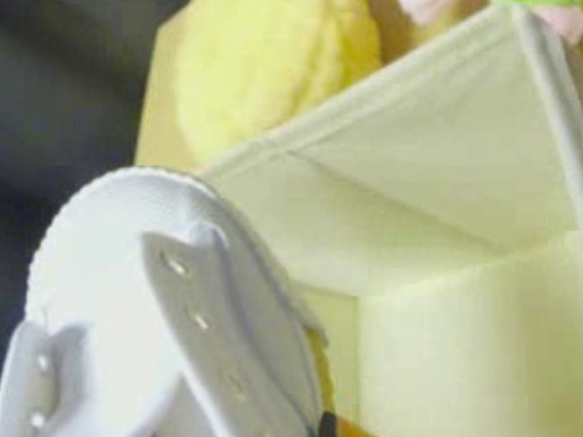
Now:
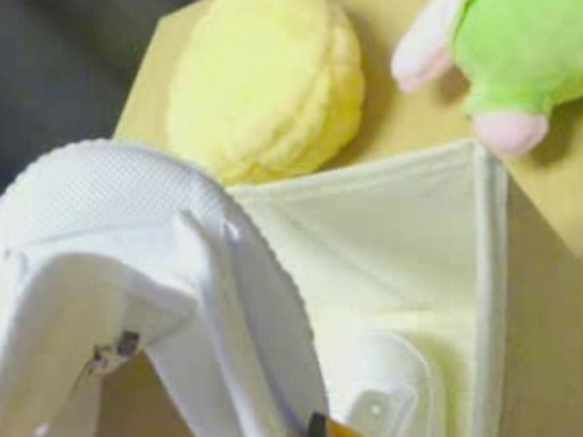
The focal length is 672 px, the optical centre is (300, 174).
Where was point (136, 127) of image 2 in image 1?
[153, 137]
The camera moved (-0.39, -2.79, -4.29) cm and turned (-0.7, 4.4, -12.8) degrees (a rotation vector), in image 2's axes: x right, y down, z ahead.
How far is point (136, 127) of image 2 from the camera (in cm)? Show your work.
Match in image 1: (153, 137)
Lens distortion: too large to triangulate
Depth by eye ≈ 70.1 cm
